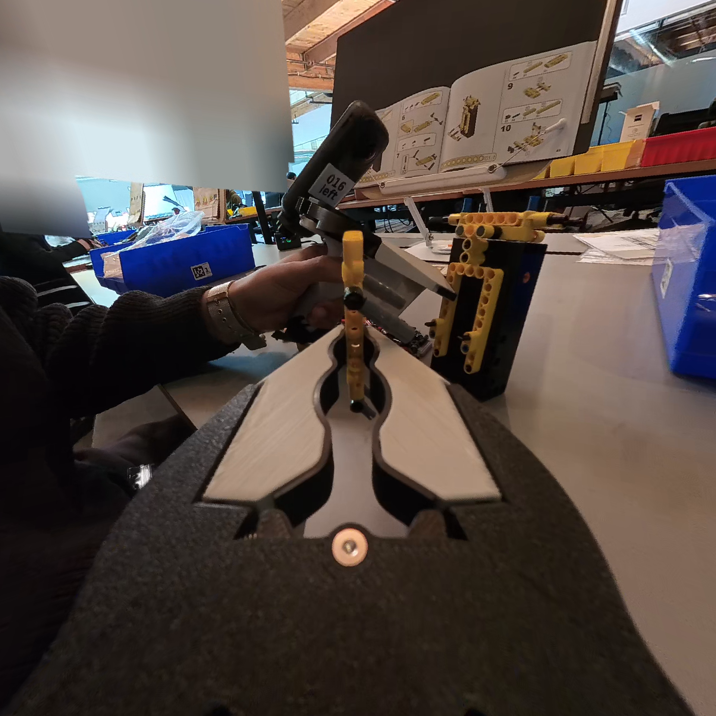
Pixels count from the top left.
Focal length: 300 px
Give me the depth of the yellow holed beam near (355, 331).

124 mm

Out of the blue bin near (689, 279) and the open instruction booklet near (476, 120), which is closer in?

the blue bin

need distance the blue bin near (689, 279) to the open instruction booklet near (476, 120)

392 mm

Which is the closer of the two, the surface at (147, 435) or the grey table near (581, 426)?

the grey table near (581, 426)

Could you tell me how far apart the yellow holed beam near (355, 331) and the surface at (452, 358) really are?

125 mm

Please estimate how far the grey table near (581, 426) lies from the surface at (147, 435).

472 mm

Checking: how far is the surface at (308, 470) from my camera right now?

69 mm

